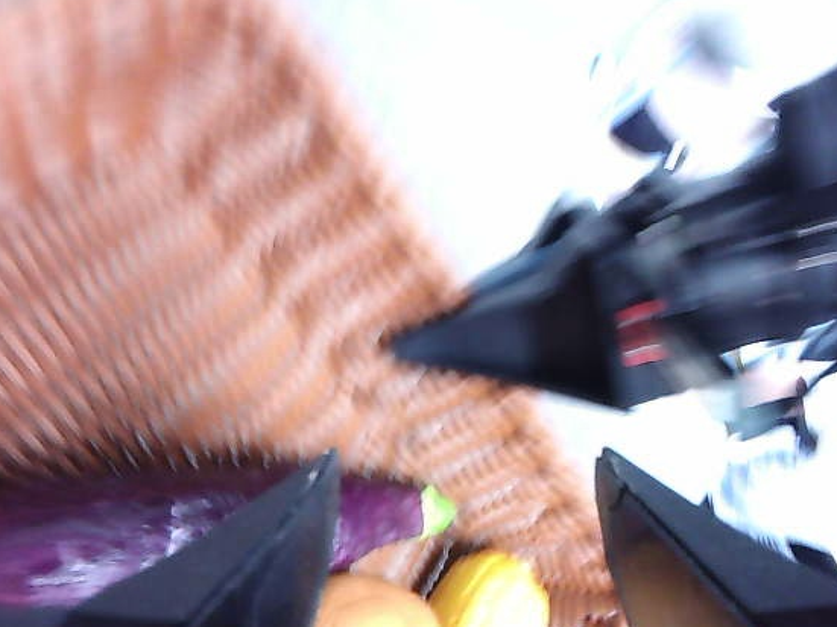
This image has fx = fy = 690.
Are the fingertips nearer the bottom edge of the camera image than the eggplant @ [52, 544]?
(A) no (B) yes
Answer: A
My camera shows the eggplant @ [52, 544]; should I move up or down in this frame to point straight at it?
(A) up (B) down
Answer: B
